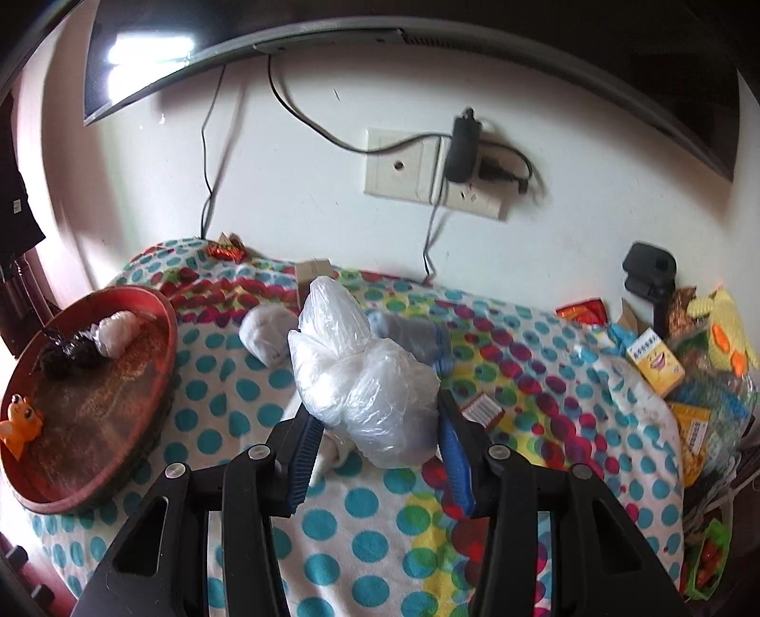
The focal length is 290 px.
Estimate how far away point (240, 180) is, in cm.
36.7
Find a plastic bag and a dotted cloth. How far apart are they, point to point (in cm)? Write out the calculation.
Plastic bag: at (357, 382), depth ≈ 9.8 cm
Dotted cloth: at (375, 540), depth ≈ 16.3 cm
Gap in the image plane ≈ 13.3 cm
Depth gap = 16.3 − 9.8 = 6.5 cm
Total distance = √(gap in the image plane² + depth gap²) = √(13.3² + 6.5²) = 14.8 cm
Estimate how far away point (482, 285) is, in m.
0.40
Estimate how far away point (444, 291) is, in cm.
40.1
